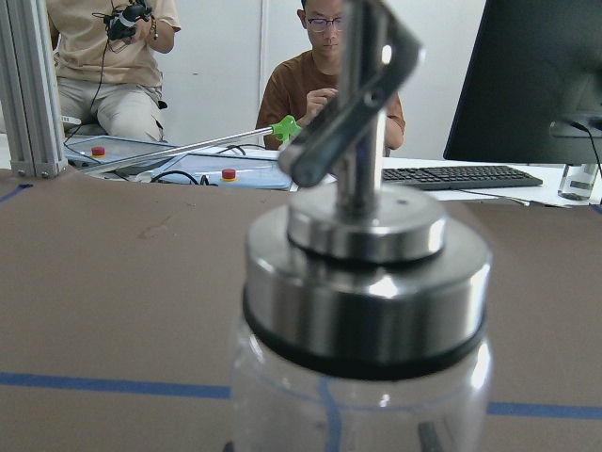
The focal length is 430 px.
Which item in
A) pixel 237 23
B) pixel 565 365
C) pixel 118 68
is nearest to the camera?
pixel 565 365

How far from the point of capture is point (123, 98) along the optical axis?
150.6 centimetres

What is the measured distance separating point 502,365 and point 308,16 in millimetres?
1342

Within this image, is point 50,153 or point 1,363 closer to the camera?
point 1,363

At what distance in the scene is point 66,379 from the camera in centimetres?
27.1

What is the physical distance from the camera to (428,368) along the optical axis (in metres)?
0.077

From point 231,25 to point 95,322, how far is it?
2268 mm

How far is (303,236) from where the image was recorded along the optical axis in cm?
8.1

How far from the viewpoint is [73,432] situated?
236mm

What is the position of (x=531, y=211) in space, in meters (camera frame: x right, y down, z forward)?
(0.329, -0.019, 0.622)

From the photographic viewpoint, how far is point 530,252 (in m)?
0.491

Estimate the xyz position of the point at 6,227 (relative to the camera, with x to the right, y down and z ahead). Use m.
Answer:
(-0.319, 0.003, 0.467)

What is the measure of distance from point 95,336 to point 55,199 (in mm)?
310

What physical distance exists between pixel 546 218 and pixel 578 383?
1.158 feet

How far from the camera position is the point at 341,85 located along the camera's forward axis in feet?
0.261

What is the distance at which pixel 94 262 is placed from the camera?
0.411 meters

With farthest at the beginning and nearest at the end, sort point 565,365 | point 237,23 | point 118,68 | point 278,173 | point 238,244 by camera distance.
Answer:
1. point 237,23
2. point 118,68
3. point 278,173
4. point 238,244
5. point 565,365

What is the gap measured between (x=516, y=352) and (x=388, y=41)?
12.45 inches

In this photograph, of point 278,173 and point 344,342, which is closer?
point 344,342

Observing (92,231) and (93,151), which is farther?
(93,151)

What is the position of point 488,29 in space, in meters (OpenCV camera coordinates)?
(0.275, -0.288, 0.641)

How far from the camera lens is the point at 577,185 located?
1008 millimetres

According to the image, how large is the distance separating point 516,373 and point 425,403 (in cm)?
25.2
